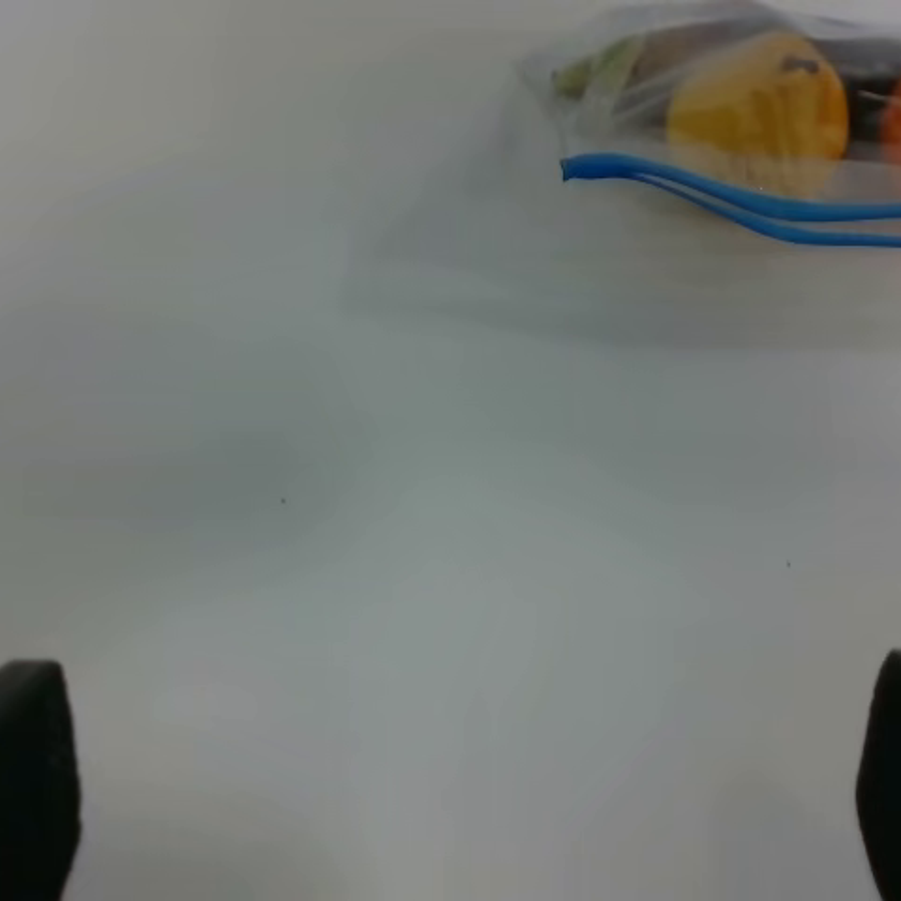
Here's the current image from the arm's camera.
**Question:** Tell me whether the blue zip strip at (x=802, y=211) sits left of the fingers. Return JSON.
**Answer:** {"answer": false}

**Question:** Tell me whether the jaws would still fall short of the bag at (x=815, y=130) once pushed 80 cm along their axis. Return JSON.
**Answer:** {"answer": false}

**Question:** gripper pushed 30 cm where it points... still short of the fruit at (x=757, y=121)? Return JSON.
**Answer:** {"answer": true}

**Question:** Relative to the claw's center line in the wrist camera, how far up or down is the fruit at (x=757, y=121)? (Unit: cm) Return JSON. Positive means up.
**Answer:** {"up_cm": 1.7}

**Question:** The fruit at (x=757, y=121) - right of the hand or not? Return JSON.
**Answer:** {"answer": true}

